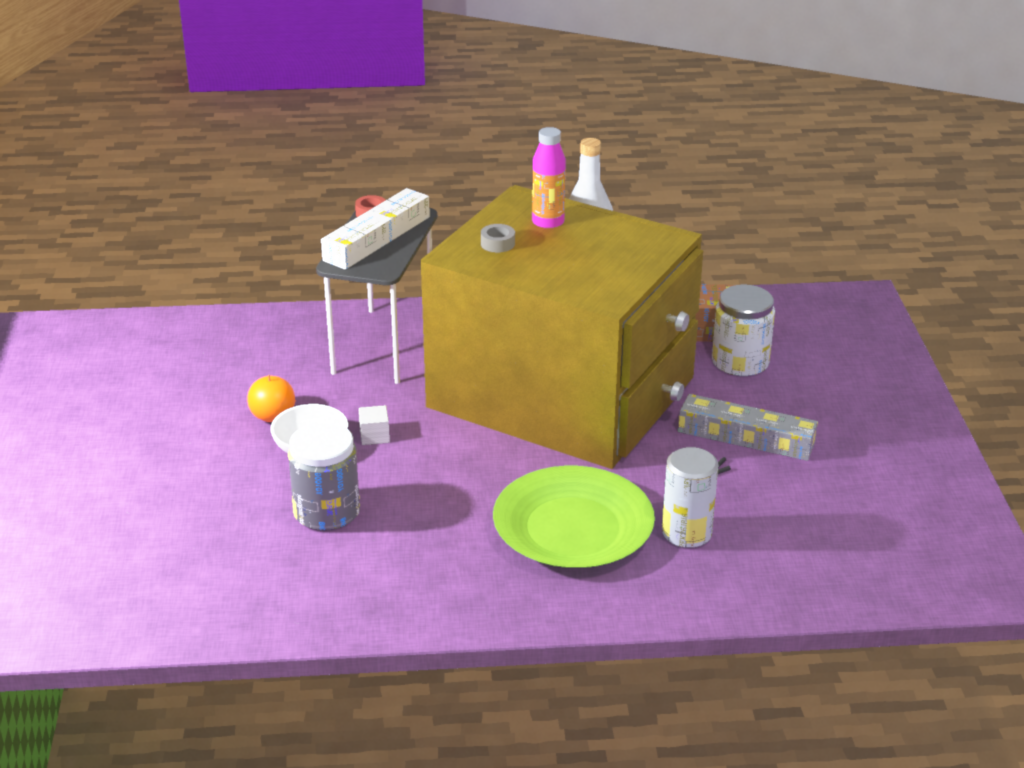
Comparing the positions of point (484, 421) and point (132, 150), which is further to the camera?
point (132, 150)

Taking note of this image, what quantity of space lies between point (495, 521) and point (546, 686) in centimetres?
103.6

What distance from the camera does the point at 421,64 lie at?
17.577 feet

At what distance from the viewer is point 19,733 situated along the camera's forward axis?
9.011 ft

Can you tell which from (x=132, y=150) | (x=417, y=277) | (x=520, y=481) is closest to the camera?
(x=520, y=481)

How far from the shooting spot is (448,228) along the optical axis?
4596 mm

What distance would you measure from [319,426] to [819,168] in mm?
3074

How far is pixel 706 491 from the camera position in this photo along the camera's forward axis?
2093 mm

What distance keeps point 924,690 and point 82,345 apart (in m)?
1.69

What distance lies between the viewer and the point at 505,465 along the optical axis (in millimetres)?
2294

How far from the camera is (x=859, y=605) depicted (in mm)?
2054

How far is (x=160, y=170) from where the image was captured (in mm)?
4890

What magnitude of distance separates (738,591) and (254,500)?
2.188ft

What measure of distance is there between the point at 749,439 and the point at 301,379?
68.0 cm

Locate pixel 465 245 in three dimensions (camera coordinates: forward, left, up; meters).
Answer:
(2.311, 0.066, 0.197)

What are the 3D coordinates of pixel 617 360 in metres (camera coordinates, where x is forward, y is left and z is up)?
(2.183, -0.141, 0.032)

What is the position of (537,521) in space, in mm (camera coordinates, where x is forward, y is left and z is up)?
(2185, -34, -184)

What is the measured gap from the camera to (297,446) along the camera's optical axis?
2125 mm

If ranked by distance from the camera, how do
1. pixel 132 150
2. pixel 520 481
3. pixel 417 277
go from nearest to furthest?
pixel 520 481
pixel 417 277
pixel 132 150

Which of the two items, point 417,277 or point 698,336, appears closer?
point 698,336

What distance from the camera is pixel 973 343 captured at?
410.8 centimetres

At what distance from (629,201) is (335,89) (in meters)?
1.21
